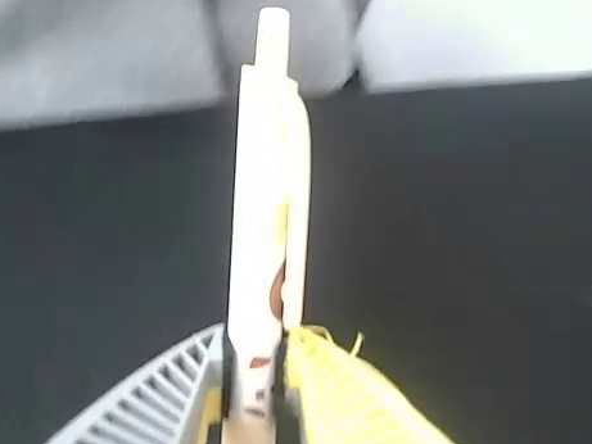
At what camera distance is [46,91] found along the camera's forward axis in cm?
35.9

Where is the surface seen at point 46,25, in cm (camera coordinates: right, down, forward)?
(-14.5, -11.5, 33.2)

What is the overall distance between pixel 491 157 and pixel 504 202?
1.32 inches

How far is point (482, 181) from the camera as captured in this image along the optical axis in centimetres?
38.7

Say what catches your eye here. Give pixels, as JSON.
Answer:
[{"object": "cream pen", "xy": [267, 191]}]

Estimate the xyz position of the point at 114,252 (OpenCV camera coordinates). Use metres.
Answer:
(-0.099, 0.017, 0.316)

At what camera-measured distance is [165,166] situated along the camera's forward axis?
34.5 cm

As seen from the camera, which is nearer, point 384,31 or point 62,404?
point 62,404

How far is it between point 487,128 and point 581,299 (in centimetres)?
12.5

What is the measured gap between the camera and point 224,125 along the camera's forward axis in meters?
0.367

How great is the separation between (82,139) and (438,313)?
231 millimetres

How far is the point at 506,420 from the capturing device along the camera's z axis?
32.3 cm

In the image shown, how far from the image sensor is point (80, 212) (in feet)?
1.054

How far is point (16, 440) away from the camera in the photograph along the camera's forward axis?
26.8 cm

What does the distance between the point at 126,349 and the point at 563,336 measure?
9.72 inches

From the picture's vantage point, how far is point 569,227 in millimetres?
385

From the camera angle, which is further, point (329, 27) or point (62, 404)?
point (329, 27)
